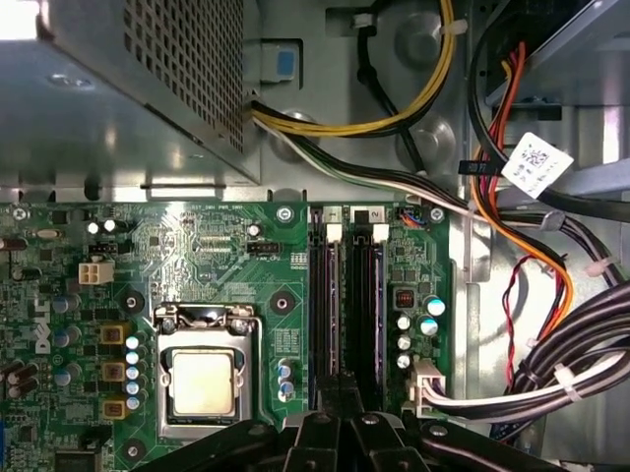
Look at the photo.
**Suppose the image is cut down the middle and the two halves trade places. Would the processor socket at (202, 390) then sit in the left-hand half?
[A] no [B] yes**
[A]

**If a printed copy of the photo were rotated by 180 degrees twice, where would the processor socket at (202, 390) be, right or left?
[A] right [B] left**
[B]

